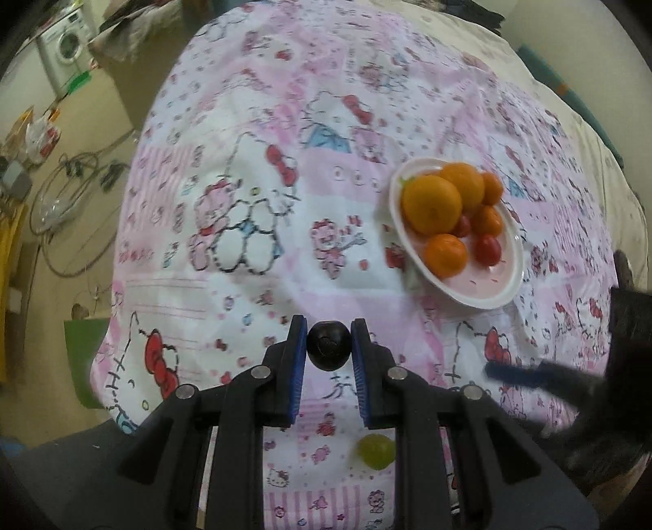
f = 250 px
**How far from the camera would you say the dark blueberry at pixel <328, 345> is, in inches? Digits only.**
4.4

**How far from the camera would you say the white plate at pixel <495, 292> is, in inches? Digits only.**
9.1

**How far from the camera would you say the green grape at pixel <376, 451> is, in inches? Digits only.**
5.8

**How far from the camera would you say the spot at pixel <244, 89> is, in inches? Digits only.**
9.5

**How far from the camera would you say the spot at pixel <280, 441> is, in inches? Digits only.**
5.8

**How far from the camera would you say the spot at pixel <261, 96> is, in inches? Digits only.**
9.8

